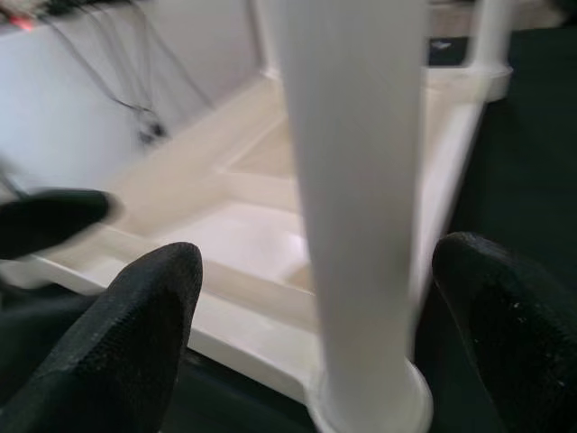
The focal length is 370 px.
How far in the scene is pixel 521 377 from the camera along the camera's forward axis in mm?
65

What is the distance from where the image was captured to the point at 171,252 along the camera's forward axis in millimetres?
85

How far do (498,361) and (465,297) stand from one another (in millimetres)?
15

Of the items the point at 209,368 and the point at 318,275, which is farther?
the point at 209,368

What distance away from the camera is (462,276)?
3.29 inches

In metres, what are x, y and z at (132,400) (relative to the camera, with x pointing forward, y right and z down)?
(0.063, -0.028, 0.032)

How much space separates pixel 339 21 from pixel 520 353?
71mm

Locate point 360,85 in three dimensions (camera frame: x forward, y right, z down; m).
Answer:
(0.078, 0.014, -0.027)

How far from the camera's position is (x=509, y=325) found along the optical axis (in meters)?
0.067

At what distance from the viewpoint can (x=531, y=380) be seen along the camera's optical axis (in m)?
0.063

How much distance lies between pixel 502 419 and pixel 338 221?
5.1 centimetres

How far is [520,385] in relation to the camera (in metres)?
0.065

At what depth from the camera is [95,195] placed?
0.171m

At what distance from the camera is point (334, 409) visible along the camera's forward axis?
15.4 cm

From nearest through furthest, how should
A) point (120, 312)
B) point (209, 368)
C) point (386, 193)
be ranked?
point (120, 312) < point (386, 193) < point (209, 368)

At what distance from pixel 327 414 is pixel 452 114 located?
31.9 centimetres

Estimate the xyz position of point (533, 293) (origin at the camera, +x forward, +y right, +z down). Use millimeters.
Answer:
(64, 42, 14)

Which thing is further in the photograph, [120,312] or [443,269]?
[443,269]

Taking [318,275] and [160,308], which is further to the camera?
[318,275]

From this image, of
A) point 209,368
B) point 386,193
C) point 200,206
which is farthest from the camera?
point 200,206

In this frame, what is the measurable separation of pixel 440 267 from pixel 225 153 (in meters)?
0.341

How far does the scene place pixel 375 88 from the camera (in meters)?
0.078

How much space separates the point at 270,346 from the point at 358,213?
122mm
